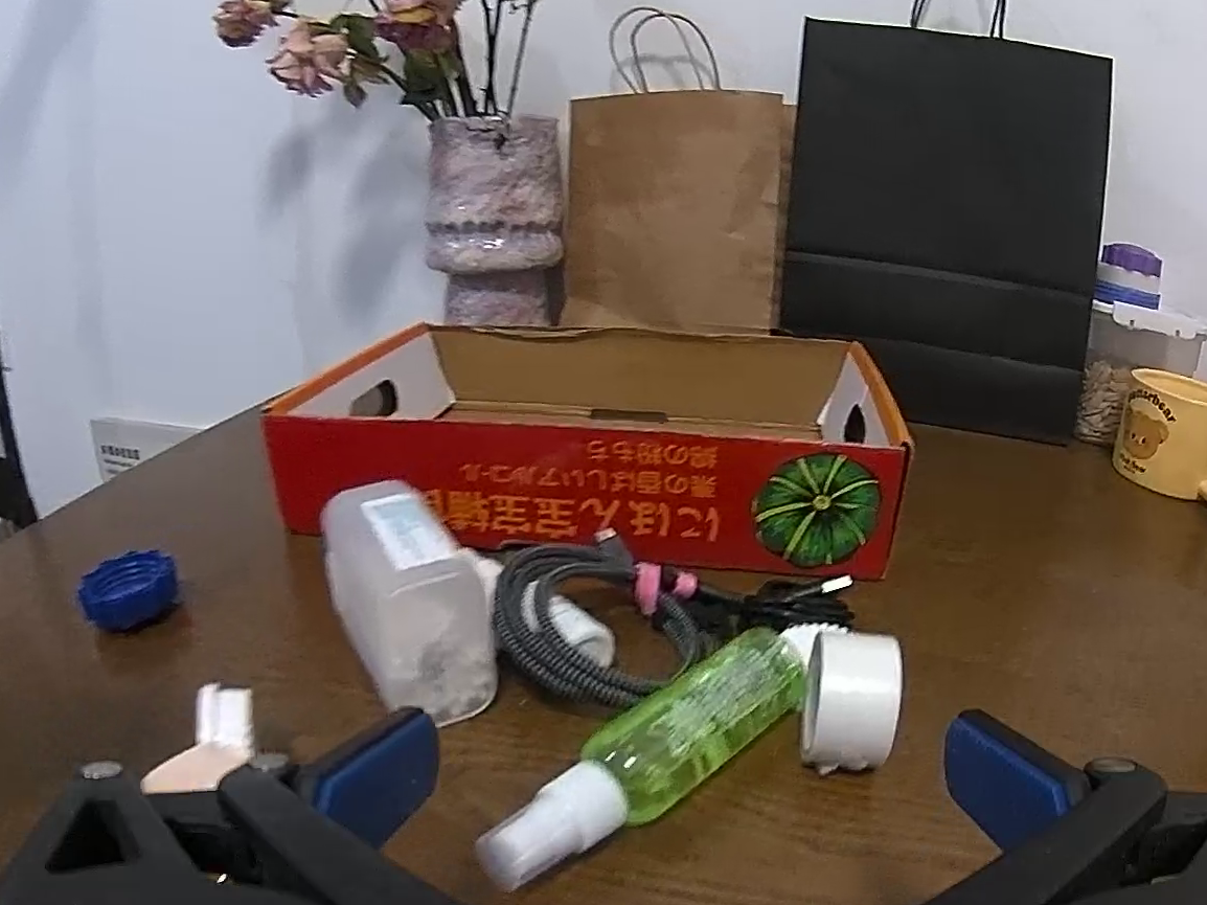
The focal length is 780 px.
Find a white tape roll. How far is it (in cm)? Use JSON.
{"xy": [850, 698], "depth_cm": 24.0}
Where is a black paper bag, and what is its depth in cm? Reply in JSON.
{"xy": [944, 196], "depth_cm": 55.8}
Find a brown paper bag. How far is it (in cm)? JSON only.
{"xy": [678, 211], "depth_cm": 66.3}
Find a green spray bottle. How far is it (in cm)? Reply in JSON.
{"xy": [688, 734], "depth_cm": 23.8}
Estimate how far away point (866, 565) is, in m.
0.380
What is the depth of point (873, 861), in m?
0.225
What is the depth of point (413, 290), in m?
0.840
